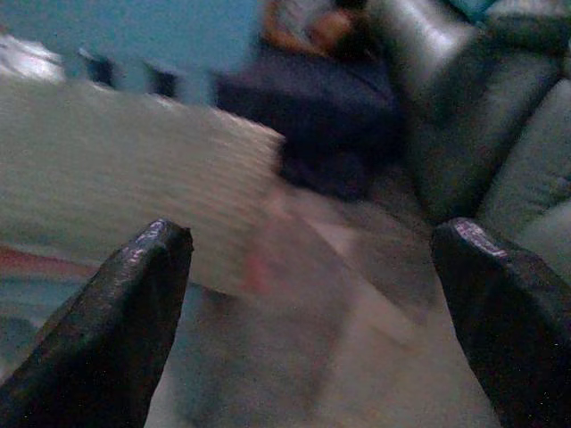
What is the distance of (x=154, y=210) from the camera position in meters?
0.371

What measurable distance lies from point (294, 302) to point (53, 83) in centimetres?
59.3

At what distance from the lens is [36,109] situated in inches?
17.61

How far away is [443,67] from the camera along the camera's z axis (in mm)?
808

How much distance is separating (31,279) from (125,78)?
11.55 inches

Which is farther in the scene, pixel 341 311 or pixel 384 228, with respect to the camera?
pixel 384 228

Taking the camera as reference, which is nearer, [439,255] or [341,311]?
[439,255]

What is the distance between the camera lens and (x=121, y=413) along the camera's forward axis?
0.066m

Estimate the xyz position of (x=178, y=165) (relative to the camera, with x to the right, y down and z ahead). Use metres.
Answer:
(-0.123, -0.054, 0.415)

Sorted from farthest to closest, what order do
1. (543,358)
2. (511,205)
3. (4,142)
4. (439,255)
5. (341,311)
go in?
(341,311)
(511,205)
(4,142)
(439,255)
(543,358)

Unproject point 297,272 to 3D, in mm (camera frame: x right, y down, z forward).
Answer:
(28, 141, 849)

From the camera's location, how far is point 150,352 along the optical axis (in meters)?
0.075

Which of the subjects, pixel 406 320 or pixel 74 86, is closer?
pixel 74 86

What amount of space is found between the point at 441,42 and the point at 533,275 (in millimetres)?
930

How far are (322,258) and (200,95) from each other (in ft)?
1.648

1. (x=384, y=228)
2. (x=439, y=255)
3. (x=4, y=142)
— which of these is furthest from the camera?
(x=384, y=228)

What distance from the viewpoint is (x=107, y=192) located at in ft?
1.235

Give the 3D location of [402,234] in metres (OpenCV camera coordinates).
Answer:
(0.309, 0.057, 0.953)

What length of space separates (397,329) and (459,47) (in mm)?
629

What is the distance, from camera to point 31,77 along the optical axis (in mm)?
498

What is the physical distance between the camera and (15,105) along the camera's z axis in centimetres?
44.8

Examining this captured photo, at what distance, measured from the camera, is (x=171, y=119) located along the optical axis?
469 millimetres

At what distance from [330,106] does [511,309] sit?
0.948 m
